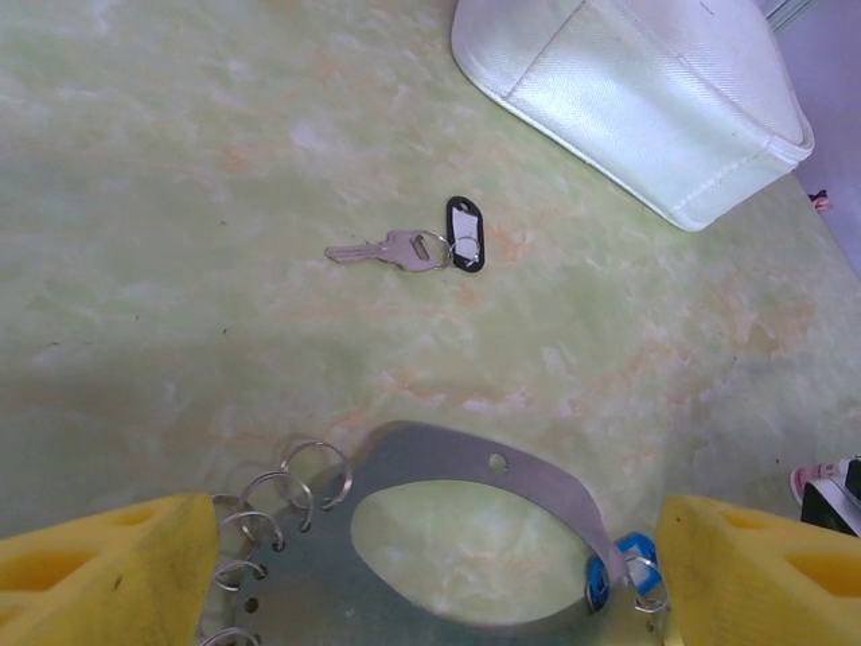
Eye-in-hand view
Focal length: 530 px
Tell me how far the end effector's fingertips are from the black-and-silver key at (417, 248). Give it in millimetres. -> 173 mm
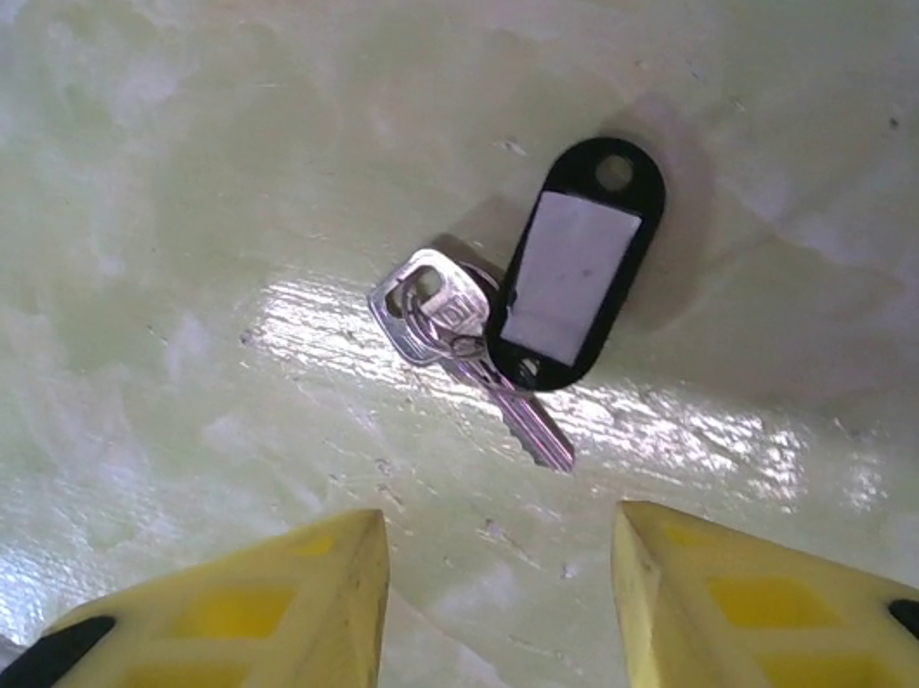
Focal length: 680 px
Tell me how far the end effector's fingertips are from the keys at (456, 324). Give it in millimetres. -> 51 mm
